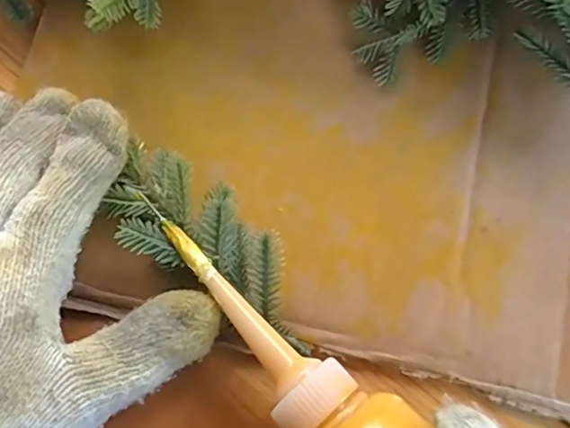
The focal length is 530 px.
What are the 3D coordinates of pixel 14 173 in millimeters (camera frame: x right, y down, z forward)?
(-100, -15, 196)

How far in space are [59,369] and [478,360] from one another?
15.6 cm

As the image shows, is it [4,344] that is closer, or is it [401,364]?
[4,344]

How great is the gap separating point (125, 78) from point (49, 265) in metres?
0.095

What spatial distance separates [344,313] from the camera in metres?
0.213

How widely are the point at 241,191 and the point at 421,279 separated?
0.083 m

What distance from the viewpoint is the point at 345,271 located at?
216 mm

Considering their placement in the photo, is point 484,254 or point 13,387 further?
point 484,254

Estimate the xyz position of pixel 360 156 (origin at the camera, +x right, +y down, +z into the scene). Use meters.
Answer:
(0.032, -0.025, 0.228)

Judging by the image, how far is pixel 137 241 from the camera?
8.06 inches

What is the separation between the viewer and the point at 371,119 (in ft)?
0.762

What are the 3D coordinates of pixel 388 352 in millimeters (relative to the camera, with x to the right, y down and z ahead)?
(41, 55, 210)

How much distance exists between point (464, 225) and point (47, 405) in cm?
17.1

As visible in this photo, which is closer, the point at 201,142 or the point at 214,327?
the point at 214,327

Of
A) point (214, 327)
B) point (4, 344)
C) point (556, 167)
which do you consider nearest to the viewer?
point (4, 344)

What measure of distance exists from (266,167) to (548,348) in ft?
0.442

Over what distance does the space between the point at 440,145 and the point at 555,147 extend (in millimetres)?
48

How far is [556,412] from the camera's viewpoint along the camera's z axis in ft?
0.672

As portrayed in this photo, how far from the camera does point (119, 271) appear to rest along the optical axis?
21.9 cm

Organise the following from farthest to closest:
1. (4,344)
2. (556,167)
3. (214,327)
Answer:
(556,167)
(214,327)
(4,344)

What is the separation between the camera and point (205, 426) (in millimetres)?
211

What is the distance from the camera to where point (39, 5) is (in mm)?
248

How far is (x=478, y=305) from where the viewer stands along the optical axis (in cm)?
21.3
